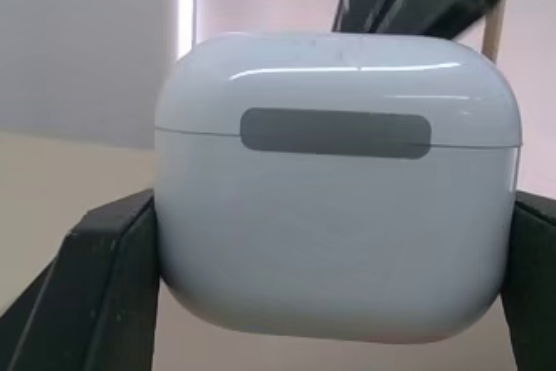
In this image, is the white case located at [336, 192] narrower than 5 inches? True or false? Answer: true
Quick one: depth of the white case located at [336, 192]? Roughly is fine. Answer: Depth: 9 centimetres.
